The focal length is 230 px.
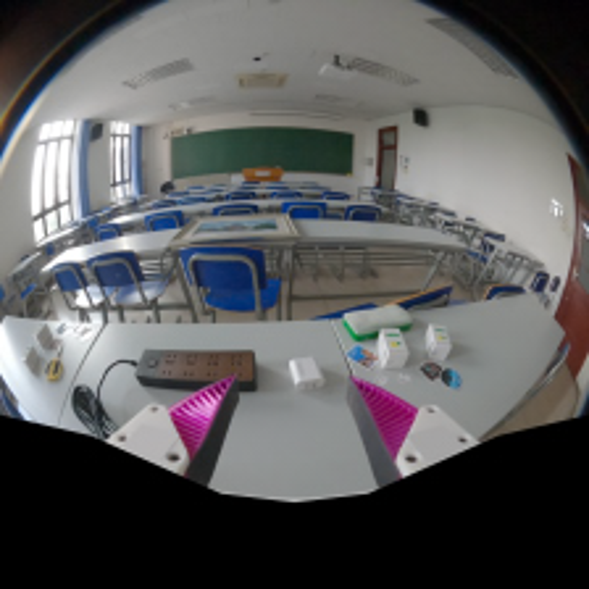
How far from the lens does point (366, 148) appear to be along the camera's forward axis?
6.08 metres

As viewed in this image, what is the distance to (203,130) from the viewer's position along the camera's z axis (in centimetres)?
497.7

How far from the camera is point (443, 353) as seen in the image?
399 mm

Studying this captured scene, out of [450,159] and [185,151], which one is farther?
[185,151]

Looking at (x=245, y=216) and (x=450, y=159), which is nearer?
(x=245, y=216)

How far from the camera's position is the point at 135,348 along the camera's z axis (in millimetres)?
408

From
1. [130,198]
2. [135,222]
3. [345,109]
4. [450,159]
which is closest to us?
[135,222]

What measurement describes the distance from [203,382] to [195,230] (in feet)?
3.33

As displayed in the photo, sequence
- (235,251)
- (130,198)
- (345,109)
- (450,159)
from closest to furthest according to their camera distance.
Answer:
(235,251) < (450,159) < (130,198) < (345,109)

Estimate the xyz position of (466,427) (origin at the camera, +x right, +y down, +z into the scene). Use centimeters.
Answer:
(30.2, 23.5, 25.8)

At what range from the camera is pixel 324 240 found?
106.6 cm

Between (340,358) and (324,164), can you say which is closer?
(340,358)

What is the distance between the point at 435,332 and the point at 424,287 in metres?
1.53

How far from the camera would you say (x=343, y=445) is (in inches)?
10.71

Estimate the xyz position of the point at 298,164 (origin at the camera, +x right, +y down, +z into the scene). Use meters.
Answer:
(0.104, -3.793, 6.010)

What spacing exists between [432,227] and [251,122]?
5.54m

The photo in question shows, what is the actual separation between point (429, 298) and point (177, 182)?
7.06 m

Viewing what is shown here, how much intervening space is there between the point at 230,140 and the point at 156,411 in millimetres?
7043

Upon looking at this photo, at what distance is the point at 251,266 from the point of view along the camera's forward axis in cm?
87.6

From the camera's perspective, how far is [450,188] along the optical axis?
3316 mm

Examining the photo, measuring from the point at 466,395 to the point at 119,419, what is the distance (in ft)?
2.10

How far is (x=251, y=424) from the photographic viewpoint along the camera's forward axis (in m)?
0.30

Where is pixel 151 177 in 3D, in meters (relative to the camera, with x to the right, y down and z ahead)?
(-4.334, -3.503, 5.247)
